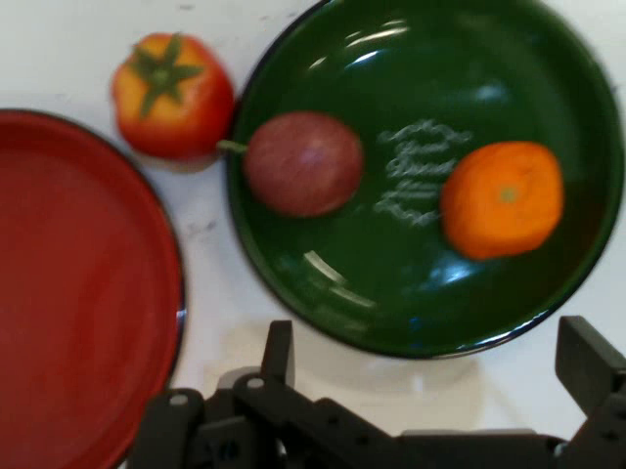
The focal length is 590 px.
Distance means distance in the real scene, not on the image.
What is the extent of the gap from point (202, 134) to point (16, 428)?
0.210 m

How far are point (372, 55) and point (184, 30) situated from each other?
12.7 centimetres

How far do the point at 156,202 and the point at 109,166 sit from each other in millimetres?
39

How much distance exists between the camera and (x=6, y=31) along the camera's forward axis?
41.1 cm

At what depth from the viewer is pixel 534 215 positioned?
0.999 feet

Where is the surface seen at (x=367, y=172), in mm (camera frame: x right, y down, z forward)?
(33, -38, 366)

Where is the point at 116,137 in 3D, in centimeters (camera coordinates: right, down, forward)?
(-12.8, -6.3, 38.8)

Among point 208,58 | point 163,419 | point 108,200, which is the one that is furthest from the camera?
point 108,200

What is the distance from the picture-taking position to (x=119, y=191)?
1.193ft

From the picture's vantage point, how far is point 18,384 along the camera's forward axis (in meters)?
0.364

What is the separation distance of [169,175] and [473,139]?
0.631 ft

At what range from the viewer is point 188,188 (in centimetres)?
37.9

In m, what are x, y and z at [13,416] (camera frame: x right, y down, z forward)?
(-0.181, 0.111, 0.360)

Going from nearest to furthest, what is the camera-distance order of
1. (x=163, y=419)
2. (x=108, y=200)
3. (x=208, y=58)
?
(x=163, y=419)
(x=208, y=58)
(x=108, y=200)

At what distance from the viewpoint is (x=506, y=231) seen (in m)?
0.308

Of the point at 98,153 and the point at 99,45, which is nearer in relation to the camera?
the point at 98,153

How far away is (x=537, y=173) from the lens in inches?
12.12

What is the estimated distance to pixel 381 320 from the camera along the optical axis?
0.343 m

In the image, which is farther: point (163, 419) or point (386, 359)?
point (386, 359)

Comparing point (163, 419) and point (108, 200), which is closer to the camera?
point (163, 419)

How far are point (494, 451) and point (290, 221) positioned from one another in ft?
0.876

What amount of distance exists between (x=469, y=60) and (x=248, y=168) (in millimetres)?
155

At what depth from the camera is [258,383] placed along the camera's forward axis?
128mm
